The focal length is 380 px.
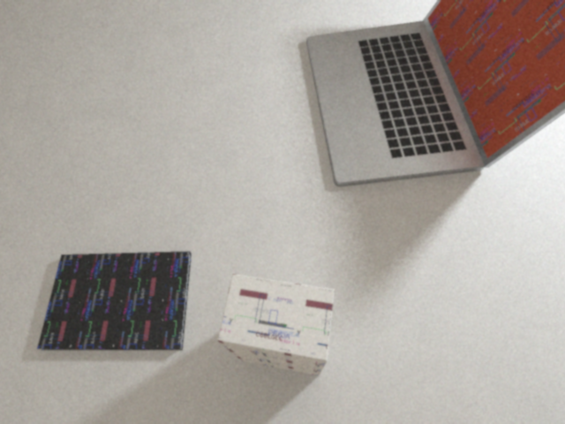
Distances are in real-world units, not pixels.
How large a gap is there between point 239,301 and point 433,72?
1.770 ft

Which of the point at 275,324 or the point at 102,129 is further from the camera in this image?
the point at 102,129

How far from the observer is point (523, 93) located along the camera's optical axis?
53.8 cm

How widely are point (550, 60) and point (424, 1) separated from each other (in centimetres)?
35.8

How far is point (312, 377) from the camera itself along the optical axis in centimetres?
47.5

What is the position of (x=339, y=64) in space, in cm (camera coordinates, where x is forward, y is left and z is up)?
(69.8, -10.0, 26.4)

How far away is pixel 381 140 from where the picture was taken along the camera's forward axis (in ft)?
2.03

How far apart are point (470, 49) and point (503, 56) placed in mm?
70

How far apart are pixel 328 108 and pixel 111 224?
1.313ft

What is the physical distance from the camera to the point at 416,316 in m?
0.51

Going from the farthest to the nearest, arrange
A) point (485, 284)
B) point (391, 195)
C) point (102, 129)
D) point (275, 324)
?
point (102, 129), point (391, 195), point (485, 284), point (275, 324)

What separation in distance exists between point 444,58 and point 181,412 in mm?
680

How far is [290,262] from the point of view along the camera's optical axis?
1.784ft

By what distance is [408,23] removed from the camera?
73.6 cm

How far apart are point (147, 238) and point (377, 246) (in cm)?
33.7

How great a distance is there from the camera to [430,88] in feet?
2.17

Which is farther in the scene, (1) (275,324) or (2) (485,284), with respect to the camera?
(2) (485,284)

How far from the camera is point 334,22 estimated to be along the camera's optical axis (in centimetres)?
76.6

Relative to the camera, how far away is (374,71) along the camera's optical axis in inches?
26.94

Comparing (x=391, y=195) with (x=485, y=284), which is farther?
(x=391, y=195)

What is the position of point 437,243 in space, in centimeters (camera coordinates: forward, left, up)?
(54.9, -21.3, -4.4)

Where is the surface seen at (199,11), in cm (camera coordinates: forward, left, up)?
(80.6, 17.6, 42.5)

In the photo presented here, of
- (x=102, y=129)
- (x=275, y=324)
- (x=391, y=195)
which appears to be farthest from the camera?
(x=102, y=129)
